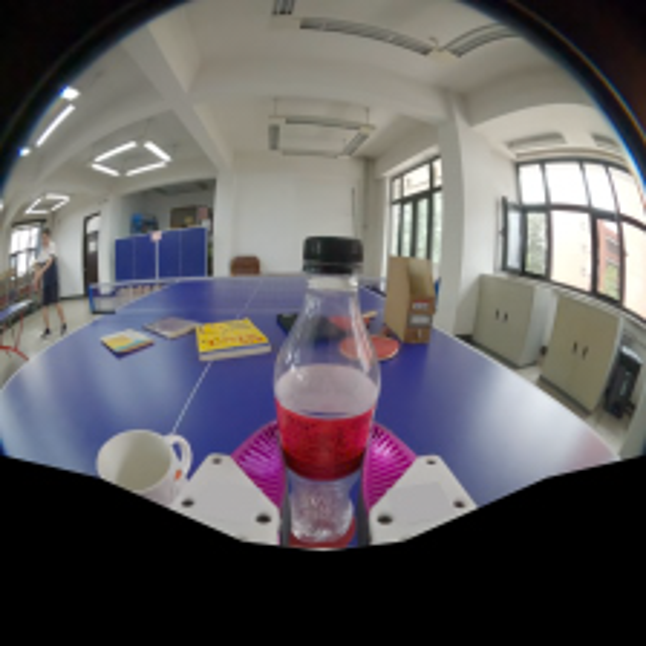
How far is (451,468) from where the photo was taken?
0.258m

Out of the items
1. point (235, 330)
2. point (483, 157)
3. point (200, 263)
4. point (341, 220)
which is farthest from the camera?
point (341, 220)

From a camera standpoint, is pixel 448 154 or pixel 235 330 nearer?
pixel 235 330

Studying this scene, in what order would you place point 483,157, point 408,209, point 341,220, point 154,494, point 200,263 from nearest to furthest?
point 154,494 → point 483,157 → point 408,209 → point 200,263 → point 341,220

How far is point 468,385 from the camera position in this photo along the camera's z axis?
18.58 inches

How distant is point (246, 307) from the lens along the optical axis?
1.115 metres

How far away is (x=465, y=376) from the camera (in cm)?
51.5

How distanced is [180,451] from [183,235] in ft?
21.536

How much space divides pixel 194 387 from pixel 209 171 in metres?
6.899

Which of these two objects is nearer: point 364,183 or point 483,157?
point 483,157

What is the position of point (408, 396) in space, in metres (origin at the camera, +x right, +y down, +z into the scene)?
(0.159, 0.140, 0.443)

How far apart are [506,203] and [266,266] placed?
5.488m

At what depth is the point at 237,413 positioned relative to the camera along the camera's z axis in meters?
0.374

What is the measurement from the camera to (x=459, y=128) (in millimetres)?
2137

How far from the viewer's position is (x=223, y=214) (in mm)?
5360

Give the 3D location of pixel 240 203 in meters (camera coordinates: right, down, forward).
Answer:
(-2.087, -3.002, 5.635)

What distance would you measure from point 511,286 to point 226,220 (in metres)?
5.847

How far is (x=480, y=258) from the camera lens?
8.886 feet

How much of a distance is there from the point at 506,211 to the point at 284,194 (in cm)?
506.7

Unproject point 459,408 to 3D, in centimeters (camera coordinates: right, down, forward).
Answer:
(25.1, 15.8, 39.5)

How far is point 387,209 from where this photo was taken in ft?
18.347

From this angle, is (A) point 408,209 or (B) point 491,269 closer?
(B) point 491,269

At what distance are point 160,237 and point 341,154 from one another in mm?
4889
